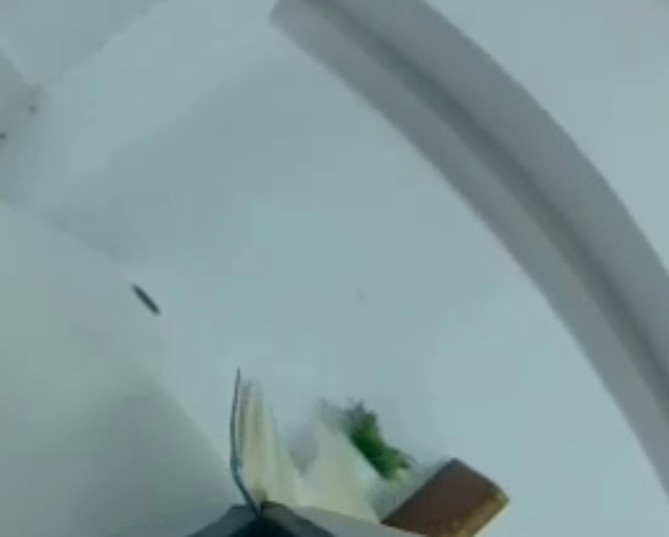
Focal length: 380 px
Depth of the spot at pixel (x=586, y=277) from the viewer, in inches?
30.4 inches
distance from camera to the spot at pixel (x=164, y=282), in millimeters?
641 millimeters
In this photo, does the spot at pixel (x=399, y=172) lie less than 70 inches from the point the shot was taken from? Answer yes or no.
yes
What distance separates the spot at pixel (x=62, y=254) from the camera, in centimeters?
36.0 centimeters
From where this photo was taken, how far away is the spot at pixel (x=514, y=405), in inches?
27.5 inches
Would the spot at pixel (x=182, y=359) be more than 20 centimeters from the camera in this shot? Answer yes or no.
yes
